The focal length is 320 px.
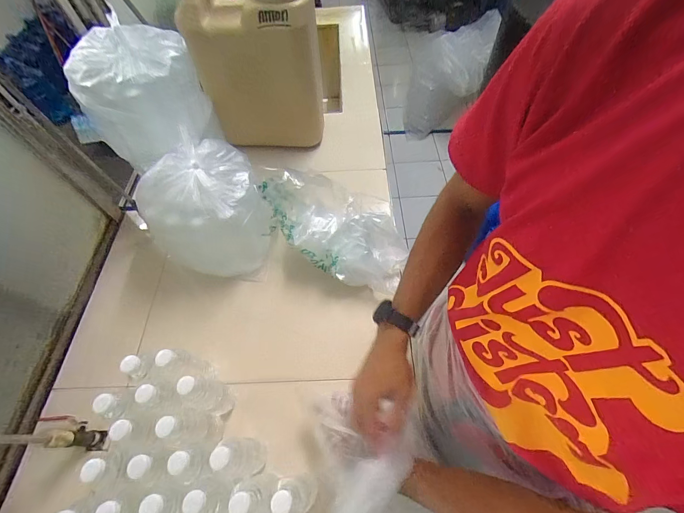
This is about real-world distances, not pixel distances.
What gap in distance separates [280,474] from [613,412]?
0.54 metres

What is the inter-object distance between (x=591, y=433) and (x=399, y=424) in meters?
0.24

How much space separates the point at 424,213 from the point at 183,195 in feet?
5.07

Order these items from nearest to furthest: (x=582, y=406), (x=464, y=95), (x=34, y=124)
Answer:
(x=582, y=406) < (x=34, y=124) < (x=464, y=95)

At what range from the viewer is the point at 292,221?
775 millimetres

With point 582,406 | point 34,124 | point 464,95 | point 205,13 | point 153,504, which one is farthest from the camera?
point 464,95

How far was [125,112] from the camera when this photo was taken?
654 millimetres

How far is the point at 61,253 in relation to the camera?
0.73 meters

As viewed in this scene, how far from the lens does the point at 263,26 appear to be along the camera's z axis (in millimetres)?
739

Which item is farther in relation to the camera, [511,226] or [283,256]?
[283,256]

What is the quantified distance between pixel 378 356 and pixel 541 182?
1.046 ft

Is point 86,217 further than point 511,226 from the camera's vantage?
Yes

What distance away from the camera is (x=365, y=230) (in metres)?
0.72

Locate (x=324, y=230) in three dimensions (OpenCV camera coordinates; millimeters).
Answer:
(-40, -58, 716)

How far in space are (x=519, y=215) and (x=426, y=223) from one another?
0.23 metres

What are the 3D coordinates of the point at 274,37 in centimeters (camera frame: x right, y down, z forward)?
(-17.1, -55.7, 81.0)

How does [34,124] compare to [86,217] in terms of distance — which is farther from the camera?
[86,217]

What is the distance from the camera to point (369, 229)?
718 mm

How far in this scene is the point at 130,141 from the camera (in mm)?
740

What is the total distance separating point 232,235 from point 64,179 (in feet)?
1.36

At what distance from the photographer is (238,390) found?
26.26 inches

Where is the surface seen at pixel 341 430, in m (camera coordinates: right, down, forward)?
(-0.001, 0.281, 0.514)

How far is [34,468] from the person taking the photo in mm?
624
